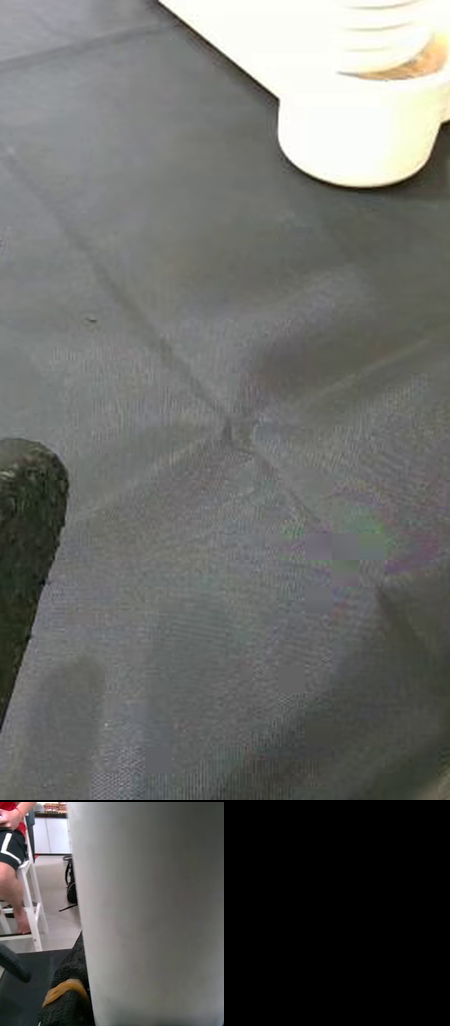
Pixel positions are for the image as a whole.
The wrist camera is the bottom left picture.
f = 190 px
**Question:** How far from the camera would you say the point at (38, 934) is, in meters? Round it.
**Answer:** 1.21

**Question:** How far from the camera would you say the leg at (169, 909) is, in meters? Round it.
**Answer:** 0.04

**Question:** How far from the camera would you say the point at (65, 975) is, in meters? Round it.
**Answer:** 0.07

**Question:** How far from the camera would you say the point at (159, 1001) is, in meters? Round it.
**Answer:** 0.06

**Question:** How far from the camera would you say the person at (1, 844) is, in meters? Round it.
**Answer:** 0.95

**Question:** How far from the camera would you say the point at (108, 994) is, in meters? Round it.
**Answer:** 0.06

